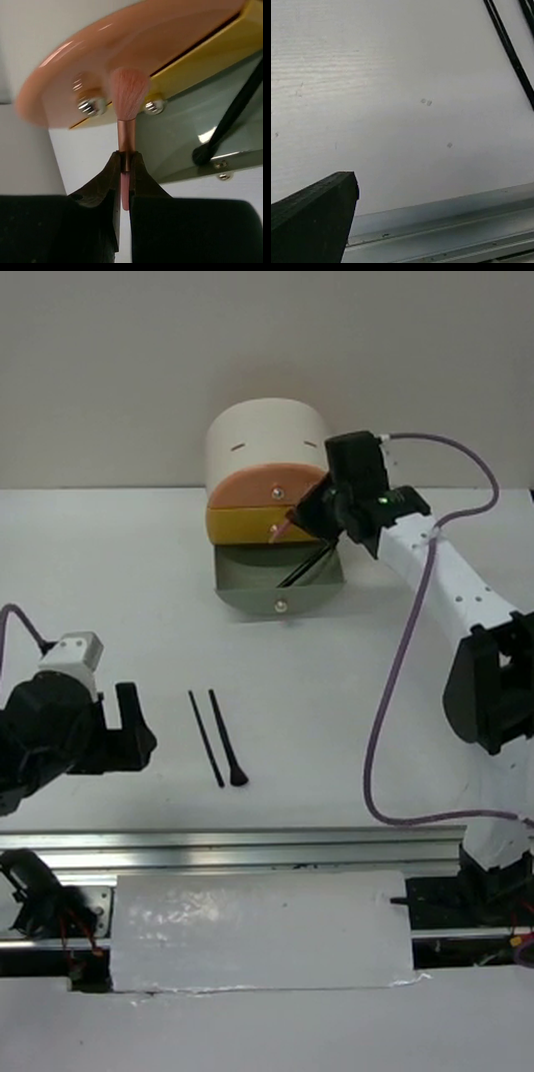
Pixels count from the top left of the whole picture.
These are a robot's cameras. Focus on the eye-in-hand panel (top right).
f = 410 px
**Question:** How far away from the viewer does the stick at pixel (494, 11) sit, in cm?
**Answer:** around 33.1 cm

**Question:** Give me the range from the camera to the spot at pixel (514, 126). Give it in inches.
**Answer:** around 13.4 in

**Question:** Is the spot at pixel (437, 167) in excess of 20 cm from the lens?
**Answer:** yes

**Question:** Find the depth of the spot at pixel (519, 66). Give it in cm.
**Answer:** around 33.5 cm

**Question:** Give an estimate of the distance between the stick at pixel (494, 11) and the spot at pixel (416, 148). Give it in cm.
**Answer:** around 12.9 cm

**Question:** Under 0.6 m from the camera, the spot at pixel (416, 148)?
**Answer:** yes

